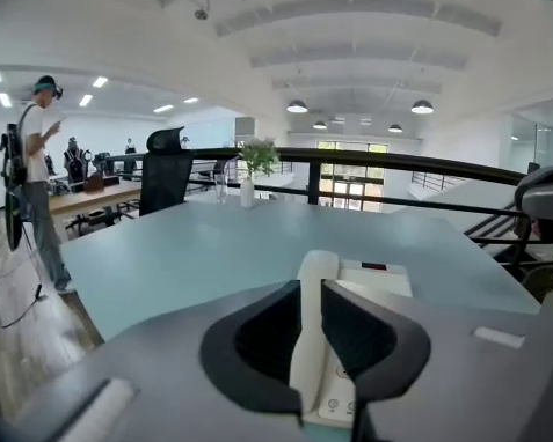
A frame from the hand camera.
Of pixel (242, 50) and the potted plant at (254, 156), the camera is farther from pixel (242, 50).
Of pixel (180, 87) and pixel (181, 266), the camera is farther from pixel (180, 87).
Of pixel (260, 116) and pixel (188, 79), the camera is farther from pixel (260, 116).
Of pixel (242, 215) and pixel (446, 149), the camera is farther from pixel (446, 149).
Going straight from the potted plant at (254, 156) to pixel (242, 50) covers 4.4 meters.
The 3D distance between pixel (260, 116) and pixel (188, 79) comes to 2.5 meters.
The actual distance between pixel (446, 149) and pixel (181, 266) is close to 6.3 meters.
